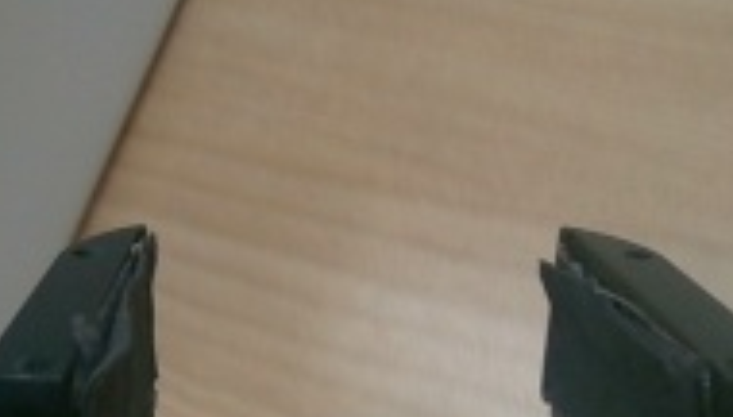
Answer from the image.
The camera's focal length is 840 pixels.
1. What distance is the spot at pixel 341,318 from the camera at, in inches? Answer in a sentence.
In camera coordinates, the spot at pixel 341,318 has a depth of 7.4 inches.
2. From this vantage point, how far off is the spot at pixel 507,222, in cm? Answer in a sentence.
The estimated depth of the spot at pixel 507,222 from the camera is 18.6 centimeters.
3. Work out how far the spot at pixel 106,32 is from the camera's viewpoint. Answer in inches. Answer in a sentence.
The spot at pixel 106,32 has a depth from the camera of 8.7 inches.
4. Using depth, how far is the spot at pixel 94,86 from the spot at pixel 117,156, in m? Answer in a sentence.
The actual distance between the spot at pixel 94,86 and the spot at pixel 117,156 is close to 0.023 meters.
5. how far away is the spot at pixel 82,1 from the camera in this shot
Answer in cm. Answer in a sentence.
The spot at pixel 82,1 is at a depth of 21.1 centimeters.
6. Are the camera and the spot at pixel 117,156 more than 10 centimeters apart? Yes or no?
Yes
